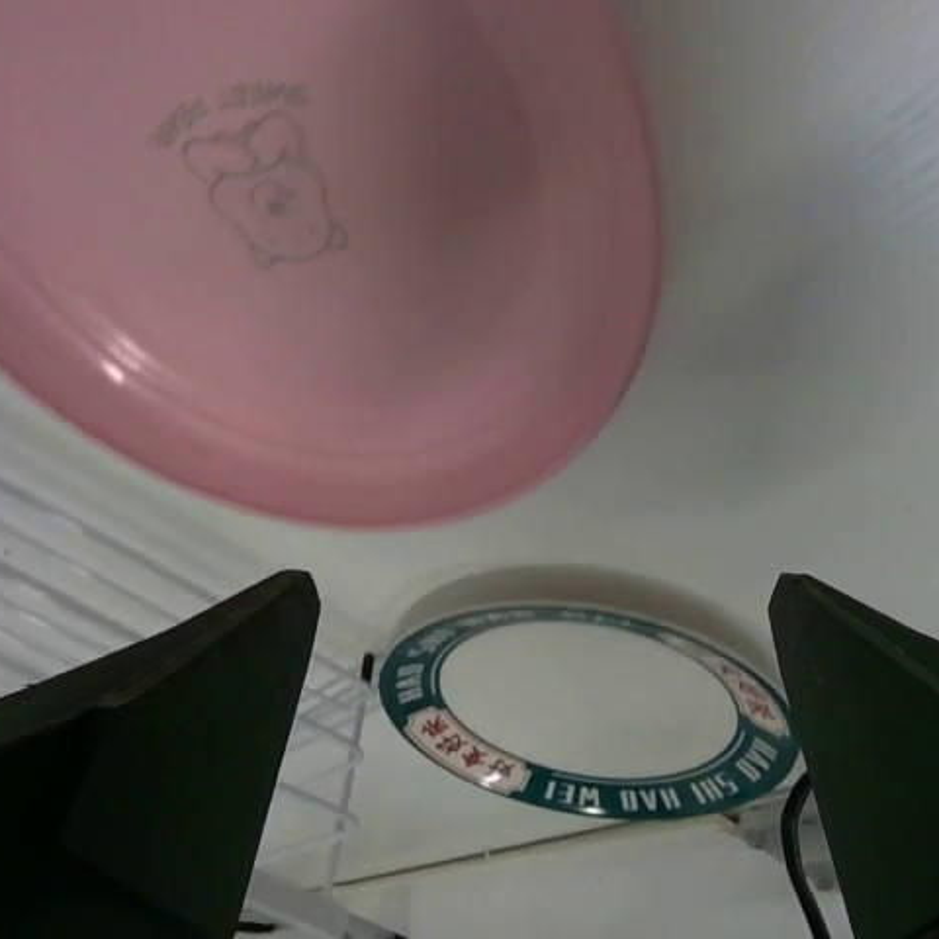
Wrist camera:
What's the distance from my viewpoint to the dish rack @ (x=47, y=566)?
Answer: 0.343 m.
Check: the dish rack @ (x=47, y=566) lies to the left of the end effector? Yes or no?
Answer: Yes.
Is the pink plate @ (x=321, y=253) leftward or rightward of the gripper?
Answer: Left.
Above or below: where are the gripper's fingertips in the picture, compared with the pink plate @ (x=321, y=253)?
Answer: Below.
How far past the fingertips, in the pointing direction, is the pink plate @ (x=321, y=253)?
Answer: 0.099 m.
